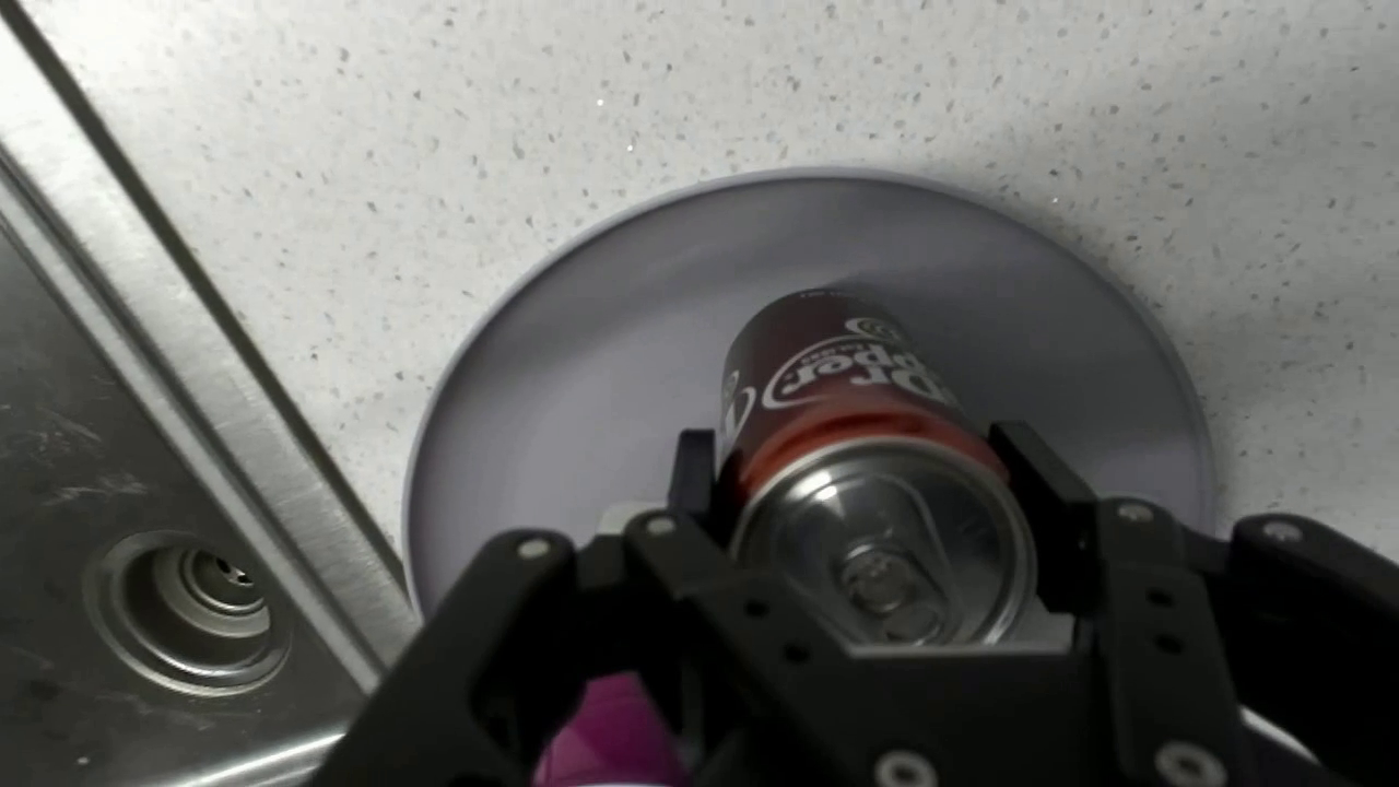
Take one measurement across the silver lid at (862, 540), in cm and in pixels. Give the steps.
Actual size ≈ 5.2 cm
Edge pixels: (735, 538), (1032, 543)
Apparent size = √((1032 - 735)² + (543 - 538)²) = 297 px
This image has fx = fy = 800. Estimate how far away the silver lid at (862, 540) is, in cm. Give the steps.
Depth = focal length · actual size / apparent size = 800 · 5.2 / 297 = 14.0 cm
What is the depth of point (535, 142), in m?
0.230
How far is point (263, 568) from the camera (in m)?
0.294
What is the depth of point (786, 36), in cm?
21.8
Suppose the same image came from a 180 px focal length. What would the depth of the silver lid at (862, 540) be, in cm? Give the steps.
Depth = focal length · actual size / apparent size = 180 · 5.2 / 297 = 3.2 cm
